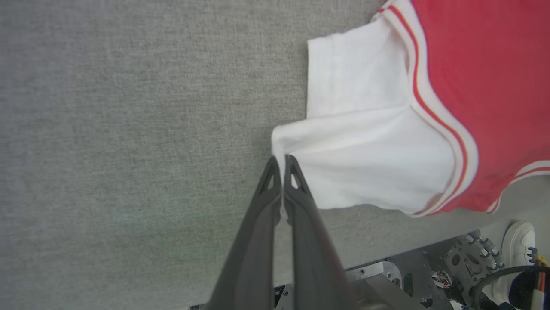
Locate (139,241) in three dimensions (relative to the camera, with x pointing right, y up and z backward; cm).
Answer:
(-7.4, -5.1, -11.2)

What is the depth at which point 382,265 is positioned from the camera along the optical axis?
0.396 m

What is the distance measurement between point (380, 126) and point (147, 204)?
13.6 cm

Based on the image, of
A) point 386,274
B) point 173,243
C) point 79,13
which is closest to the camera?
point 79,13

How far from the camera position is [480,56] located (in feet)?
0.443

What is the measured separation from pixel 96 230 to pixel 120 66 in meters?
0.084

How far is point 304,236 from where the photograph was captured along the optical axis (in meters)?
0.066

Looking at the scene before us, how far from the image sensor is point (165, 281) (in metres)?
0.122

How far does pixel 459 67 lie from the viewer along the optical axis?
13.2cm

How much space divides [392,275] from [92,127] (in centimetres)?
51.0

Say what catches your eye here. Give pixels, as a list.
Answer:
- white shoe (520,241)

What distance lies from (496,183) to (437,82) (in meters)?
0.102

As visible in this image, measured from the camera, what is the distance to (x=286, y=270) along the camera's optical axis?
0.143 metres

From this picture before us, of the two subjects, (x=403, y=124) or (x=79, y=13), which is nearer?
(x=79, y=13)

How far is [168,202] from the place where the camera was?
4.40 inches

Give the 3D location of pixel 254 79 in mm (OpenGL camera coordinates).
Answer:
(-11, 36, -111)

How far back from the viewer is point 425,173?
0.121 m
